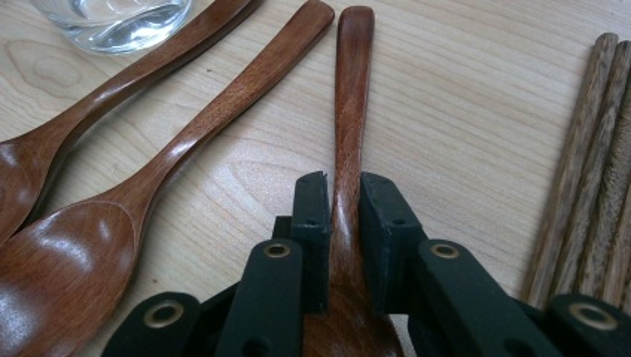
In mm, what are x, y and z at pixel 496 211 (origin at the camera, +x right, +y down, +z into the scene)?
(65, 12, 114)

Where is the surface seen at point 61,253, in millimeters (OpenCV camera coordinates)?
(-77, 23, 98)

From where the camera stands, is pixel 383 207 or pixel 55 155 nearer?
pixel 383 207

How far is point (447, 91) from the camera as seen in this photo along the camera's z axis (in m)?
0.135

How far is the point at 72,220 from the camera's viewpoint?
102mm

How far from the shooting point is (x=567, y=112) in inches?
5.12

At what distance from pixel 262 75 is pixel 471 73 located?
0.291 feet

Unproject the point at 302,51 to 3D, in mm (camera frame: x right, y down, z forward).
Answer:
(-5, -55, 139)

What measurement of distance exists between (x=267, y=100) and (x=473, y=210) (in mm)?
90

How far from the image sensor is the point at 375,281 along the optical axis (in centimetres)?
8.0

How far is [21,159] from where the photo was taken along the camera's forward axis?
11.0cm

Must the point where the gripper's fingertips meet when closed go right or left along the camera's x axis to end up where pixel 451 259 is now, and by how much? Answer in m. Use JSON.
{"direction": "right", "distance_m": 0.020}

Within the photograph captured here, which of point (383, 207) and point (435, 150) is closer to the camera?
point (383, 207)

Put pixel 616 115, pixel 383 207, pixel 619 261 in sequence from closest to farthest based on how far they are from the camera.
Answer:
pixel 383 207 → pixel 619 261 → pixel 616 115

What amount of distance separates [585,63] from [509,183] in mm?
73

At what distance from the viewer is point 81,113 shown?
11.7 cm

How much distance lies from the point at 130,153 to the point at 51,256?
0.144 feet

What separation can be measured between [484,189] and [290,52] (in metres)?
0.094

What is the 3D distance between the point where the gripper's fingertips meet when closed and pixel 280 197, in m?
0.022

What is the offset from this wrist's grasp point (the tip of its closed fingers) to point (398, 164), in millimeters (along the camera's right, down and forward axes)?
(23, -14, 10)

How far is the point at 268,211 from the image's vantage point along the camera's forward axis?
0.379 feet

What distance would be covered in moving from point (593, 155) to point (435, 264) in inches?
3.76

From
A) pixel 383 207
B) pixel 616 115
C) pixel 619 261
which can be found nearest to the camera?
pixel 383 207

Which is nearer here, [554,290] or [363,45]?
[554,290]

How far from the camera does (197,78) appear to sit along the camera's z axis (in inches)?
5.46

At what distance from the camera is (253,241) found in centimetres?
11.1

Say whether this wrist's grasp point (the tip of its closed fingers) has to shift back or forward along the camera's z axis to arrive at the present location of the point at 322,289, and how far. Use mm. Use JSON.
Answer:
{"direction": "back", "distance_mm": 36}
